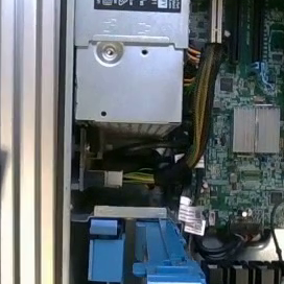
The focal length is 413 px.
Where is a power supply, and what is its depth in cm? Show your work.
Position in the image: (126, 20)
Endpoints: (74, 30), (188, 30)
Size in pixels = 188 - 74 = 114 px
Physical size ≈ 6.6 cm
Depth = focal length * physical size / size in pixels = 413 * 6.6 / 114 = 23.9 cm
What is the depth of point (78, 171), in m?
0.27
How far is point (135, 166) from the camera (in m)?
0.34
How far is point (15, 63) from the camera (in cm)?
40.7
